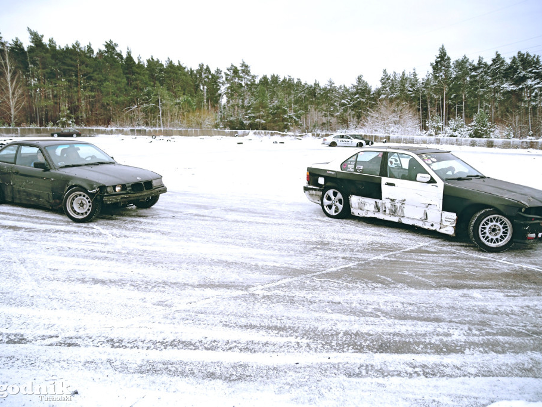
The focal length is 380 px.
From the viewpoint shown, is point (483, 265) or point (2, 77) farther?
point (2, 77)

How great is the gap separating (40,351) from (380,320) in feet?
10.3

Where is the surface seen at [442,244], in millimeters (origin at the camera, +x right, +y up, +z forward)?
(2891, -701, 6465)

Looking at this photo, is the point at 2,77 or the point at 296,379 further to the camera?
the point at 2,77

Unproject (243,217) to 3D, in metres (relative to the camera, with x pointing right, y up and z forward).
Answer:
(-0.60, -0.31, 8.40)

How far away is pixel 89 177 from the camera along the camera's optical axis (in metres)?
7.46

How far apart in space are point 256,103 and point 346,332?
245ft

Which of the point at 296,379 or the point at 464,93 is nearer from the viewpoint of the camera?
the point at 296,379

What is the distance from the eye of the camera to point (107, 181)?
24.3 feet

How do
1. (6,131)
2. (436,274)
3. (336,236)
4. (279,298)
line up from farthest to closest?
(6,131) → (336,236) → (436,274) → (279,298)

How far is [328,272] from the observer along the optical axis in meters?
5.20

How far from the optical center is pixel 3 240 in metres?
6.37

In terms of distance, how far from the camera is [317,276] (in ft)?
16.6

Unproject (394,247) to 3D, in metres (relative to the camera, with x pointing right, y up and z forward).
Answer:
(2.04, -0.73, 6.33)

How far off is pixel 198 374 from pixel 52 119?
84577 millimetres

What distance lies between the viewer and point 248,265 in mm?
5385

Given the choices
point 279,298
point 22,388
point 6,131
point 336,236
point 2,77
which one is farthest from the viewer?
point 2,77

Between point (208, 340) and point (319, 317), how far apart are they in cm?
115

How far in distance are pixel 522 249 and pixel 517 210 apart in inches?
36.6

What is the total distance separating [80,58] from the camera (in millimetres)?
70619

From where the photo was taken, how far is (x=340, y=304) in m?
4.22

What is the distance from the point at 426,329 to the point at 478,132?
5600 cm

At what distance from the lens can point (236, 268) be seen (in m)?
5.27
